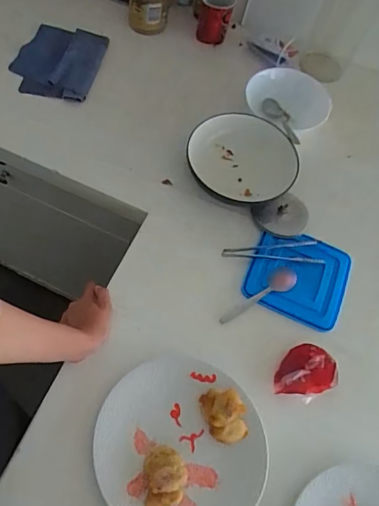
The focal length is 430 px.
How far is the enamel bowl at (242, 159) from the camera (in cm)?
69.8
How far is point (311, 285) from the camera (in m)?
0.632
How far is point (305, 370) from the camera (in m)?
0.549
